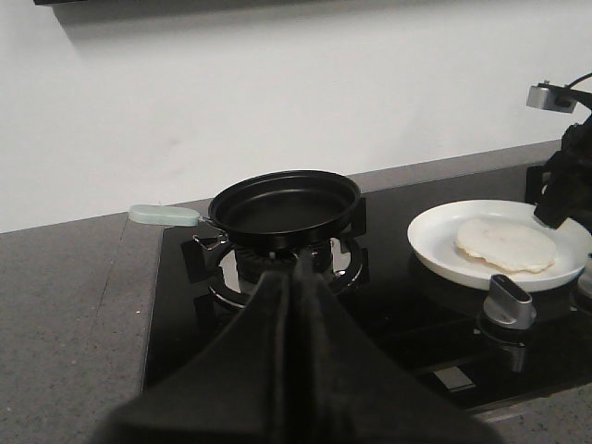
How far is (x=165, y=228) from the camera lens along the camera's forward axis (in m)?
0.66

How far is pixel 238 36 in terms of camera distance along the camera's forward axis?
67.4 cm

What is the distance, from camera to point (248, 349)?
0.255ft

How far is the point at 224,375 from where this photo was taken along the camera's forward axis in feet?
0.22

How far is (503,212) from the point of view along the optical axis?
567mm

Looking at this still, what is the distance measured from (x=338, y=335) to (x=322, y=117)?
69.0 centimetres

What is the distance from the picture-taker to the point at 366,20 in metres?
0.71

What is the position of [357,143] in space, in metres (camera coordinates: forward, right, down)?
(0.787, 0.105, -0.100)

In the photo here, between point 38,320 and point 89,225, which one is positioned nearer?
point 38,320

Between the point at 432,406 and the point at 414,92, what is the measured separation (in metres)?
0.77

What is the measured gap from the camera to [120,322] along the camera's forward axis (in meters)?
0.47

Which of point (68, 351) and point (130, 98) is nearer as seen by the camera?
point (68, 351)

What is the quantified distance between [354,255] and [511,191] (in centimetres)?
29.9

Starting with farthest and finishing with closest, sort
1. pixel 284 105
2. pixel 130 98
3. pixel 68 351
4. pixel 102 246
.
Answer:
1. pixel 284 105
2. pixel 130 98
3. pixel 102 246
4. pixel 68 351

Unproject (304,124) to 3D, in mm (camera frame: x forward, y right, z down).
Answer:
(751, 13, -128)

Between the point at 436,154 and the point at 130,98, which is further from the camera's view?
the point at 436,154

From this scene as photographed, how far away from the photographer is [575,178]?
47.5 cm

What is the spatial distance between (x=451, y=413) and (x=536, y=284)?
0.42m

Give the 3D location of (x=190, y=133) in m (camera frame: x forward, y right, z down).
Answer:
(0.715, -0.168, -0.107)

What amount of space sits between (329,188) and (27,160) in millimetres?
460

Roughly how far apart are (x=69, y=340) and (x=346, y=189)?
1.060ft

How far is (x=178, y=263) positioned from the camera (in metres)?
0.56

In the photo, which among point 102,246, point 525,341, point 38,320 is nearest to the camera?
point 525,341
